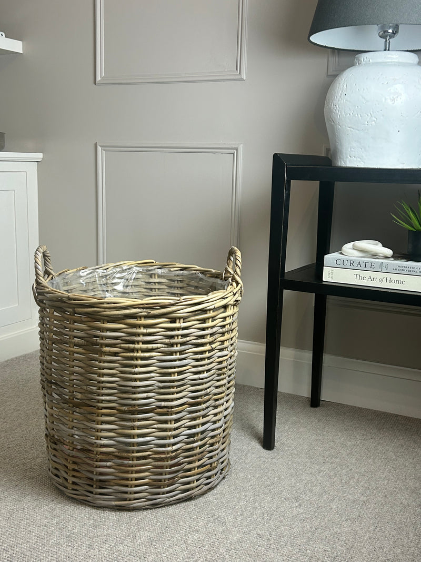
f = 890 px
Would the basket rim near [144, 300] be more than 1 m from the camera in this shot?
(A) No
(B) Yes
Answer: B
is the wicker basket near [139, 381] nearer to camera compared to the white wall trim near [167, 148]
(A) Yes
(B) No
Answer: A
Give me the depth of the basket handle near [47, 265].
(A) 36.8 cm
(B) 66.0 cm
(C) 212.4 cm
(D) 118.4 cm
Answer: C
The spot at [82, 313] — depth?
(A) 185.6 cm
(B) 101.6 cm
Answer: A
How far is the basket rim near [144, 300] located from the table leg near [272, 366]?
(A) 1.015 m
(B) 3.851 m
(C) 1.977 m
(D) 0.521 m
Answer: D
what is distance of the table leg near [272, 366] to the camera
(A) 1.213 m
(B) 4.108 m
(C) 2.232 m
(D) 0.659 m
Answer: C
